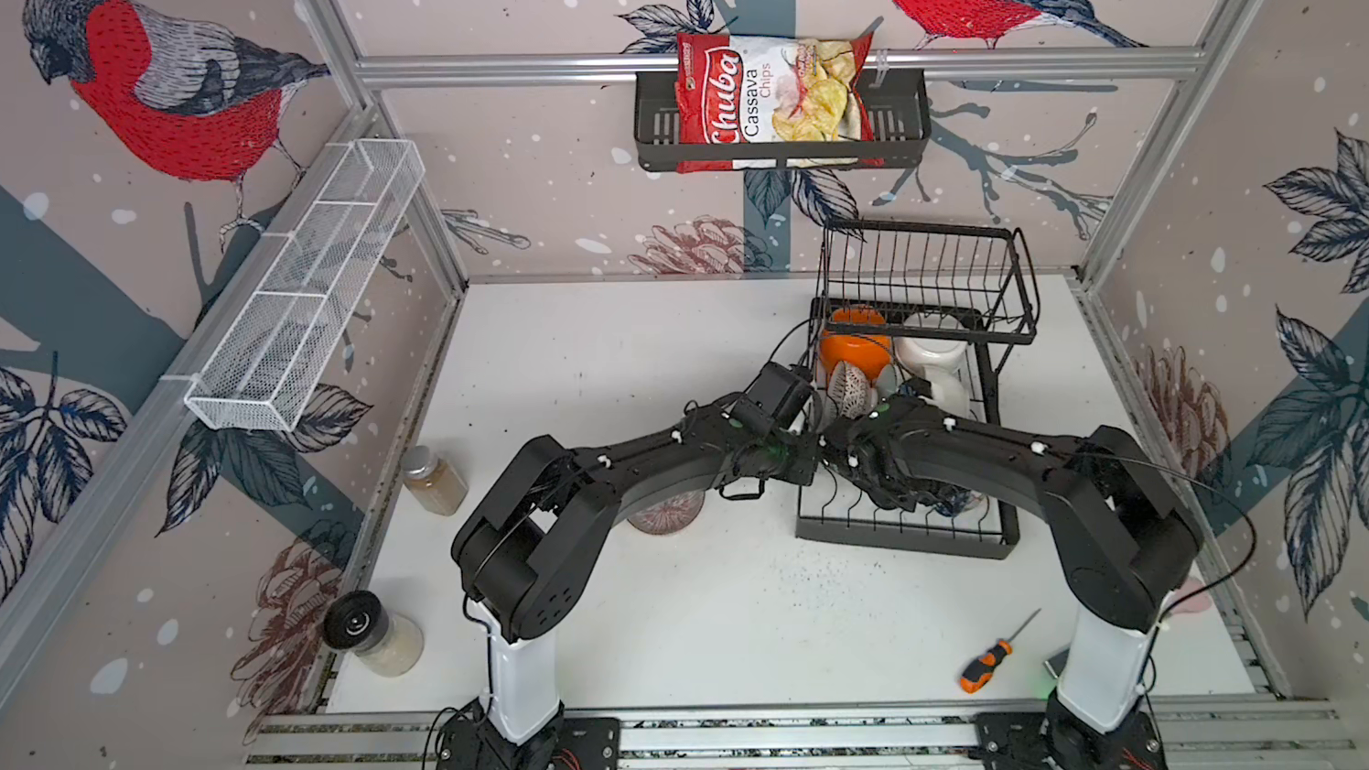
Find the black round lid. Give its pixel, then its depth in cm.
(355, 608), 74.2 cm
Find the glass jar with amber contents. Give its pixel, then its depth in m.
(431, 480), 0.882 m
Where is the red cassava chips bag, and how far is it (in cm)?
(728, 87), 88.2 cm
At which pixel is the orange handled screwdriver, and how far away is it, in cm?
(980, 673), 79.0 cm
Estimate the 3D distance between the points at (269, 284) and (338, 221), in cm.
15.7
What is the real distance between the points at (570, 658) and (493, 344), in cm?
56.2
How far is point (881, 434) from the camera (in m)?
0.668
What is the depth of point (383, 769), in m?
0.748
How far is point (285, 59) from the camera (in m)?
0.835
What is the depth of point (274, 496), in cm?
81.0
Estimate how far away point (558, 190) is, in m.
1.130
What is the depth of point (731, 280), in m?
1.262
